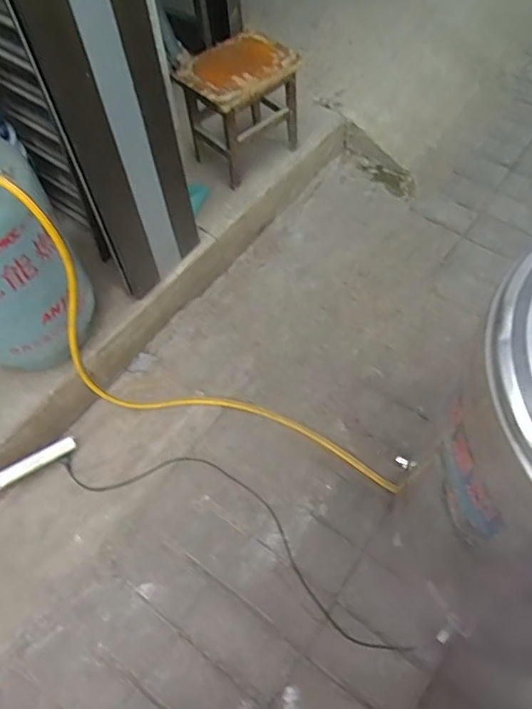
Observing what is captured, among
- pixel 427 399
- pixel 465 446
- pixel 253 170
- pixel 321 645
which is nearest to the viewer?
pixel 465 446

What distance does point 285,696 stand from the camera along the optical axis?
1171 millimetres

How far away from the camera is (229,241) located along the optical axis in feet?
5.455

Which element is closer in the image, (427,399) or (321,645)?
(321,645)

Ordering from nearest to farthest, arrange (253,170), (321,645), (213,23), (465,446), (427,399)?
1. (465,446)
2. (321,645)
3. (427,399)
4. (253,170)
5. (213,23)

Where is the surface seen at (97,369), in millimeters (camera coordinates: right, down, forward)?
(-437, 38, 1455)

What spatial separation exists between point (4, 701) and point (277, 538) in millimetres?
666

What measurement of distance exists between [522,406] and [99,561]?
105.6cm

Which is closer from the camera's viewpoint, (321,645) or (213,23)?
(321,645)

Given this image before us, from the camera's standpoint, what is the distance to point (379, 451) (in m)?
1.441

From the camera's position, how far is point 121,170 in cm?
121.2

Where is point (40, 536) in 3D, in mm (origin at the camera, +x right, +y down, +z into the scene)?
(-535, 430, 1333)

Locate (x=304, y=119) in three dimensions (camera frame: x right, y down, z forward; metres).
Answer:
(0.124, -0.751, 1.795)

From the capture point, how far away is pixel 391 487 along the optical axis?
4.510 ft

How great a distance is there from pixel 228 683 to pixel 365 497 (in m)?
0.511

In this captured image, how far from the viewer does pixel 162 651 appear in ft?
3.998

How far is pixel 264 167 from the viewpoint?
1.695 meters

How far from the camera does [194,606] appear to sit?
126.2cm

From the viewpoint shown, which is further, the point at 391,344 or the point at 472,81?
the point at 472,81

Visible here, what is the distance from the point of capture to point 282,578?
1.294 m

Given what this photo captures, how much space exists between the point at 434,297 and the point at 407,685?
1033mm

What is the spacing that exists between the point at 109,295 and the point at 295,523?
760 millimetres

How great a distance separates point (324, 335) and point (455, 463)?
0.900 m
